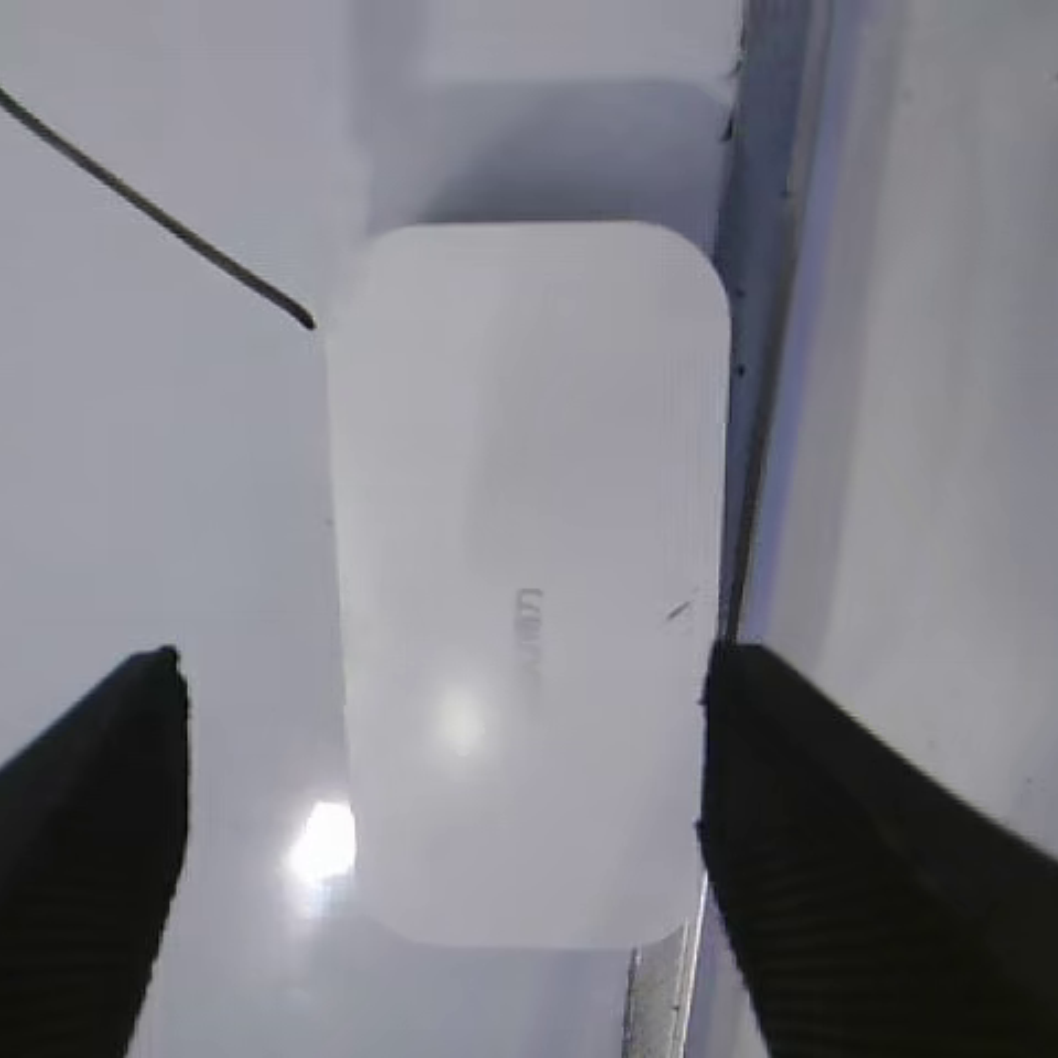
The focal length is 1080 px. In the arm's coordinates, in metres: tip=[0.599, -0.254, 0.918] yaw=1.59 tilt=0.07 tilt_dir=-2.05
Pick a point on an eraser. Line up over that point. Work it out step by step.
Eraser: pixel (523, 578)
Where the gripper would land: (456, 505)
Error right in the image ≈ 0.011 m
Error up in the image ≈ -0.012 m
Image right, in the arm's axes = (cos(yaw), sin(yaw)) = (cos(1.59), sin(1.59)) = (-0.019, 1.000)
Image up, in the arm's axes = (-sin(yaw), cos(yaw)) = (-1.000, -0.019)
Move = error right × image right + error up × image up = 0.011 × (-0.019, 1.000) + (-0.012) × (-1.000, -0.019) = (0.012, 0.011) m
Goal = tip + move = (0.599, -0.254) + (0.012, 0.011) = (0.611, -0.243) m
Length of the move = √(0.012² + 0.011²) = 0.016 m
Lined up before the move (within 0.02 m)? 0.016 < 0.02, so yes
